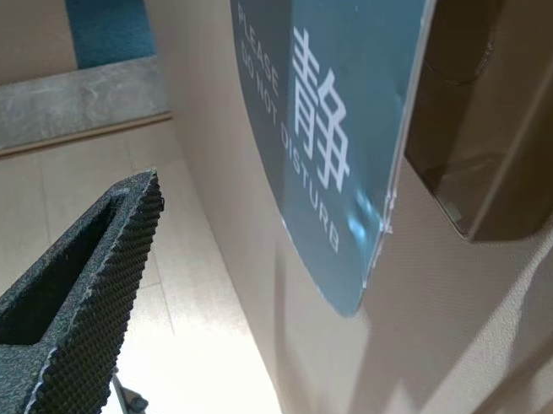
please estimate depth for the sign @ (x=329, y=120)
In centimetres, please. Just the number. 10.0
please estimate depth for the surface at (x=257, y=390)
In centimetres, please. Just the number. 95.7
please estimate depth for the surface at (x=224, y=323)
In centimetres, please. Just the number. 104.0
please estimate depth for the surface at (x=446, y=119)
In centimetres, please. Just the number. 13.1
